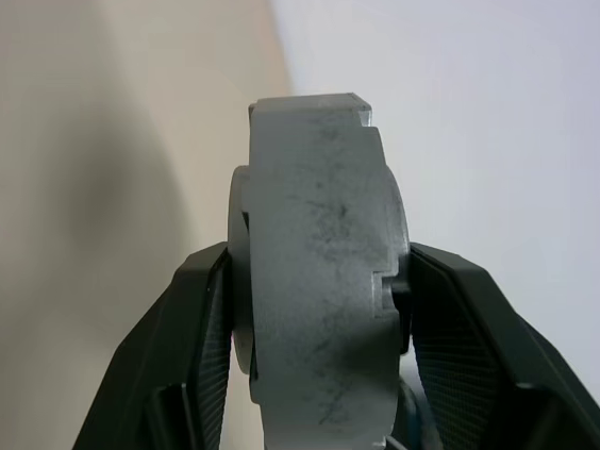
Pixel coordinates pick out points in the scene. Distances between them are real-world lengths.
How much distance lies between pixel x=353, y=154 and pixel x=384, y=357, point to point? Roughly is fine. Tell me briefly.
~41 millimeters
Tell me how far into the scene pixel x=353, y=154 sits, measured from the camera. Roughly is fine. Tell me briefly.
That's 88 millimeters.
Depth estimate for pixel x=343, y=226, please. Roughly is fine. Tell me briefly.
Close to 80 millimeters.
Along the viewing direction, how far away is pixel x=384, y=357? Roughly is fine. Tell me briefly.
78 millimeters, roughly.
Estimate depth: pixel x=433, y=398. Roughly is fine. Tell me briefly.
Somewhere near 84 millimeters.
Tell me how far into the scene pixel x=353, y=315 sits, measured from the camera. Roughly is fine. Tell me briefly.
Depth: 76 millimeters.
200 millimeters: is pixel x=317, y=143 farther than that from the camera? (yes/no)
No.
